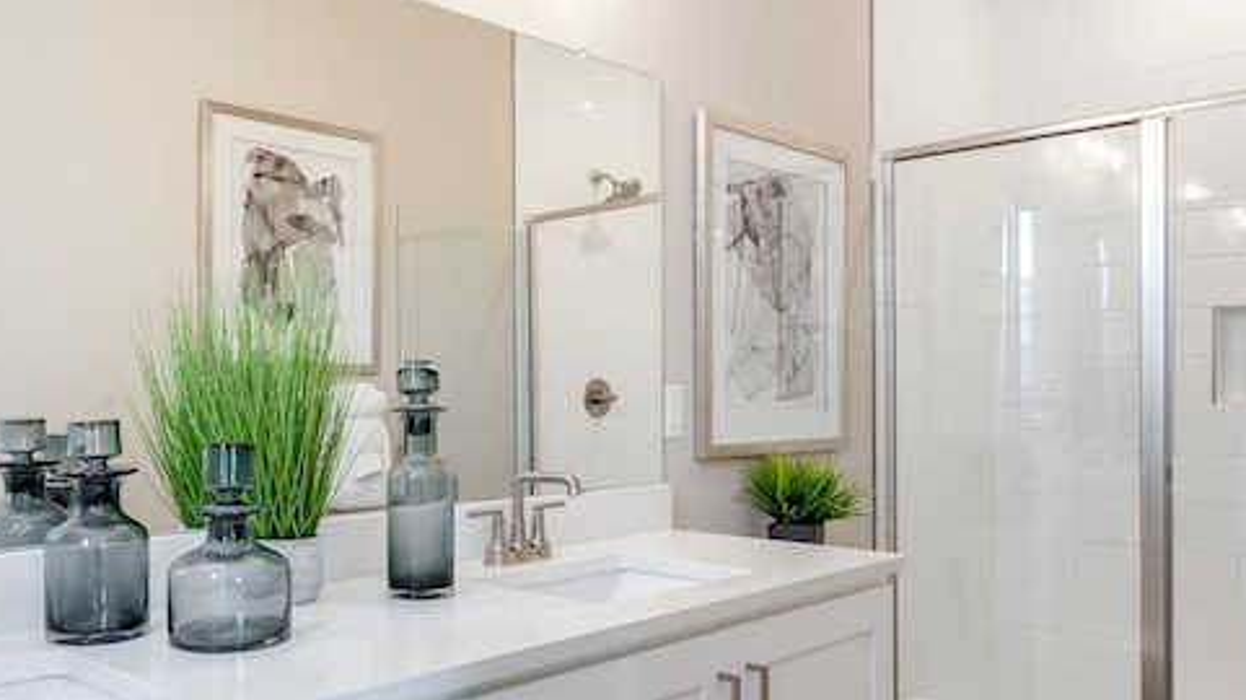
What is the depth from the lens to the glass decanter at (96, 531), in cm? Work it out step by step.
Edges: (97, 419), (96, 643)
Real span parallel to the image plane: about 25.0 cm
Apparent span = sqrt((97 - 96)^2 + (643 - 419)^2) = 224 px
Focal length: about 1050 px
Depth = focal length * real span / apparent span = 1050 * 25.0 / 224 = 117.2 cm
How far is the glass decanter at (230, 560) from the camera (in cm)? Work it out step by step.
Edges: (230, 443), (229, 653)
Real span parallel to the image plane: about 23.1 cm
Apparent span = sqrt((230 - 229)^2 + (653 - 443)^2) = 210 px
Depth = focal length * real span / apparent span = 1050 * 23.1 / 210 = 115.5 cm
